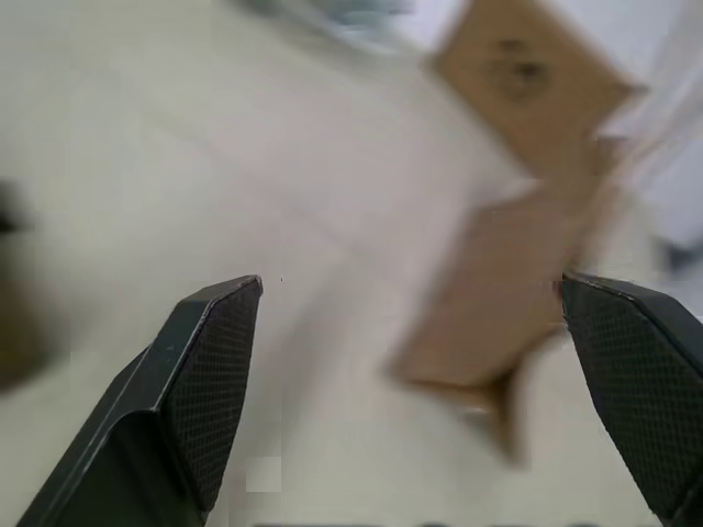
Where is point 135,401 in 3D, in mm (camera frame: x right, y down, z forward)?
(-28, 18, 57)

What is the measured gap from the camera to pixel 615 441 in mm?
79

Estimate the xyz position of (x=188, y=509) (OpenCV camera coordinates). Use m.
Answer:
(-0.024, 0.038, 0.066)

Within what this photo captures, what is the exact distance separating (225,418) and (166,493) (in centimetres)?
1.7

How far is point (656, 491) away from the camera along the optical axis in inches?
2.68

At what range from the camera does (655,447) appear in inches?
2.68

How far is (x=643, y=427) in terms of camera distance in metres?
0.071

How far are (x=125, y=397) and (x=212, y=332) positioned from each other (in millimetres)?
17

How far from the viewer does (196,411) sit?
65 millimetres

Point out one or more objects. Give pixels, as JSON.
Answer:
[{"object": "bag", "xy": [499, 301]}]

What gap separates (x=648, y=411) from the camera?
6.9 centimetres

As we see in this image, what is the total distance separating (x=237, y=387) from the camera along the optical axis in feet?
0.275

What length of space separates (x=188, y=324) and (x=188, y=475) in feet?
0.074

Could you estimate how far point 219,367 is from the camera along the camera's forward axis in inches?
2.90
